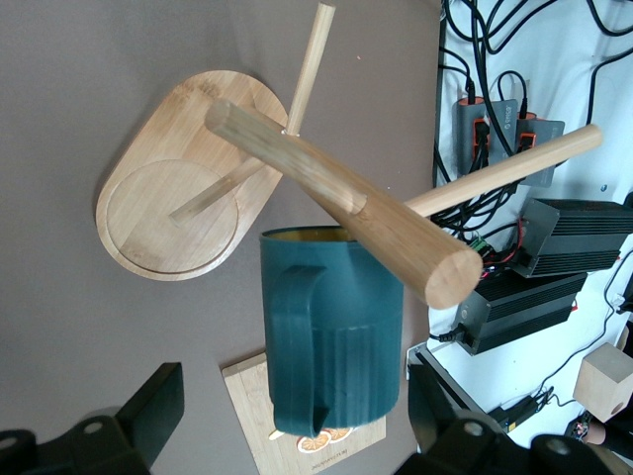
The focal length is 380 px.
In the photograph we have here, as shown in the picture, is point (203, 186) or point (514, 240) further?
point (514, 240)

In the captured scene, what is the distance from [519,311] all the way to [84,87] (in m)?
0.678

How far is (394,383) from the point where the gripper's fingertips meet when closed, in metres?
0.064

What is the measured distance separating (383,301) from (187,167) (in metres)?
0.246

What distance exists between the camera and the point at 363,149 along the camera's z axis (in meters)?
0.432

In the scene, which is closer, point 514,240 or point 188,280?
point 188,280

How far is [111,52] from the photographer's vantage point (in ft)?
0.968

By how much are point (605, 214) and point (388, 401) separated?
61.8 centimetres

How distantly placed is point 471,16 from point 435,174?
0.179 metres

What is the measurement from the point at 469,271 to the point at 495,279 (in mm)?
569

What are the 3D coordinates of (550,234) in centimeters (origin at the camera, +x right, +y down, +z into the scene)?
(35.3, -1.2, 58.1)

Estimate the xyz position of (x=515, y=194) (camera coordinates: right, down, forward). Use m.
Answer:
(0.305, -0.074, 0.593)

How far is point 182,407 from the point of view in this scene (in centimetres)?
15.1

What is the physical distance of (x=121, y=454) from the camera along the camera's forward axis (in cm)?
9.1

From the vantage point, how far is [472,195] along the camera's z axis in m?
0.156

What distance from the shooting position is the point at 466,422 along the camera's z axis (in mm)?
109

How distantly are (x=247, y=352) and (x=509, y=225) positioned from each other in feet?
1.485

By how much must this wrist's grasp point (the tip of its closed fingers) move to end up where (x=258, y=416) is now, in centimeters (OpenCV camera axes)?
(-7.7, 18.7, 38.1)

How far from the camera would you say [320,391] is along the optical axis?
0.183 meters

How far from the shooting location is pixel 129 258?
0.374 metres

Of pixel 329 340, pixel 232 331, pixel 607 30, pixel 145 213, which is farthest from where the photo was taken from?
pixel 607 30

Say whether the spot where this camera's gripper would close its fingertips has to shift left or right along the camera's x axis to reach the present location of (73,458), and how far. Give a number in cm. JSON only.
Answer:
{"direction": "left", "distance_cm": 5.1}

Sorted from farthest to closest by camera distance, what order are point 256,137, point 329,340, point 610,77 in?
point 610,77, point 329,340, point 256,137

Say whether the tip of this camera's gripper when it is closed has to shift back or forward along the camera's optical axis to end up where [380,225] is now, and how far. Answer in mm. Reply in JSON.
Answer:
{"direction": "back", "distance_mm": 18}

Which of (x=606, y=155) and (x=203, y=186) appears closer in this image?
(x=203, y=186)

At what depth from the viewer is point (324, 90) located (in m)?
0.380

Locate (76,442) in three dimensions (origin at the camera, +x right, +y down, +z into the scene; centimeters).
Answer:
(-6.5, 5.3, 10.1)
